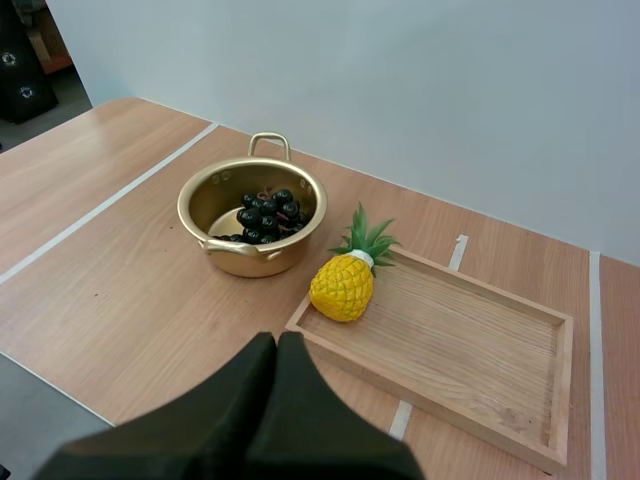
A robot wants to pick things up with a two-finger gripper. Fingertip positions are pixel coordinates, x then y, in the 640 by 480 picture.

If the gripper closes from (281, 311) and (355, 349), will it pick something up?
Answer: No

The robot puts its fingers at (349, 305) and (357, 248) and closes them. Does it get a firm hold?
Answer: No

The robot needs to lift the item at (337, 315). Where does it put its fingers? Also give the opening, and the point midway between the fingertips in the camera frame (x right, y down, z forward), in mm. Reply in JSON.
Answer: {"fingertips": [[320, 260], [387, 290]], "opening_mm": 79, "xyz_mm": [33, 33, 413]}

